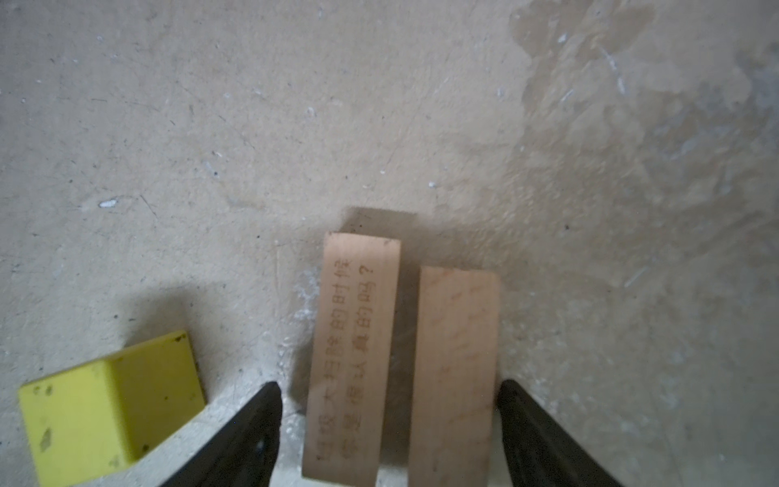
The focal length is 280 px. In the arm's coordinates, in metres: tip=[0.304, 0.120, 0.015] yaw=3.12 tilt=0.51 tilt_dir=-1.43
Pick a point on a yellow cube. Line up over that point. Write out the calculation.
Yellow cube: pixel (101, 411)
Going straight down, the gripper lands at: (385, 399)
Offset right in the image ≈ -0.076 m
Offset up in the image ≈ 0.005 m, ignoring height (the point only appears below the landing spot because of the viewpoint)
Image right, in the arm's axes = (cos(yaw), sin(yaw)) = (cos(3.12), sin(3.12)) = (-1.000, 0.022)
Image up, in the arm's axes = (-sin(yaw), cos(yaw)) = (-0.022, -1.000)
Move = offset right × image right + offset up × image up = -0.076 × (-1.000, 0.022) + 0.005 × (-0.022, -1.000) = (0.076, -0.007) m
Goal = tip + move = (0.304, 0.120) + (0.076, -0.007) = (0.380, 0.113) m
Length of the move = √(0.076² + (-0.007)²) = 0.076 m
Lined up before the move (within 0.02 m)? 0.076 ≥ 0.02, so no
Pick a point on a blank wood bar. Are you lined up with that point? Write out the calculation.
Blank wood bar: pixel (455, 366)
Going straight down, the gripper lands at: (385, 399)
Offset right in the image ≈ 0.023 m
Offset up in the image ≈ 0.013 m
Image right, in the arm's axes = (cos(yaw), sin(yaw)) = (cos(3.12), sin(3.12)) = (-1.000, 0.022)
Image up, in the arm's axes = (-sin(yaw), cos(yaw)) = (-0.022, -1.000)
Move = offset right × image right + offset up × image up = 0.023 × (-1.000, 0.022) + 0.013 × (-0.022, -1.000) = (-0.023, -0.012) m
Goal = tip + move = (0.304, 0.120) + (-0.023, -0.012) = (0.281, 0.108) m
Length of the move = √((-0.023)² + (-0.012)²) = 0.026 m
Lined up (within 0.02 m)? 0.026 ≥ 0.02, so no
